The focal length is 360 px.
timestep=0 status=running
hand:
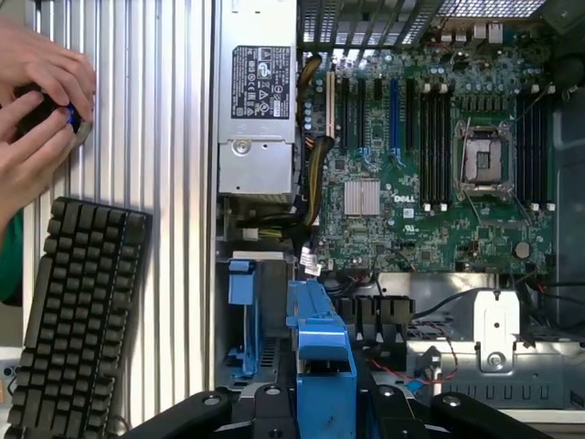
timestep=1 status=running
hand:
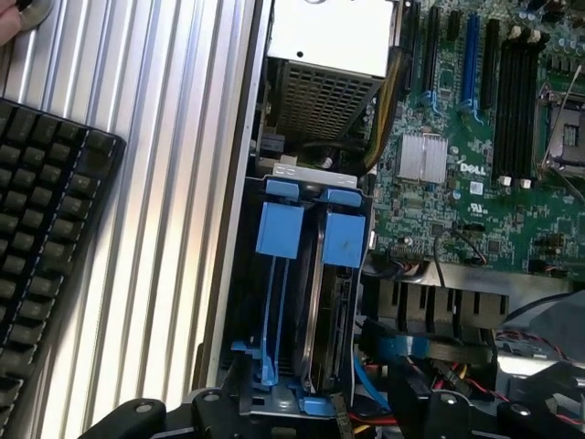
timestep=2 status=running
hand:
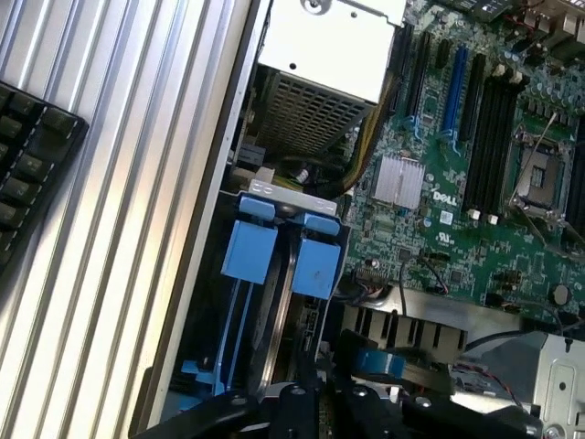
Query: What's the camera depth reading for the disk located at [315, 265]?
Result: Approx. 173 mm.
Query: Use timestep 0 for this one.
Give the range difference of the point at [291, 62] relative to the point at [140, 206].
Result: Approx. -166 mm.
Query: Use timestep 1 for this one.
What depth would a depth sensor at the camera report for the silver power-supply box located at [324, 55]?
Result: Approx. 180 mm.
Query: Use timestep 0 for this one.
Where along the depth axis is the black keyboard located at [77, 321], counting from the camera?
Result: Approx. 439 mm.
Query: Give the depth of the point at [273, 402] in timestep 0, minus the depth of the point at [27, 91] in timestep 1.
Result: -228 mm.
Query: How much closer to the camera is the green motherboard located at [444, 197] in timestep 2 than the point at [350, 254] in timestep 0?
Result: 107 mm.
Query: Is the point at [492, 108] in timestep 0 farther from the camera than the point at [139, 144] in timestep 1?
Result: Yes.
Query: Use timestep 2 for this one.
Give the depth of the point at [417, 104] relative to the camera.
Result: Approx. 331 mm.
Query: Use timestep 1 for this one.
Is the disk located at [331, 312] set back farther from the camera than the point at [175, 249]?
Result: No.
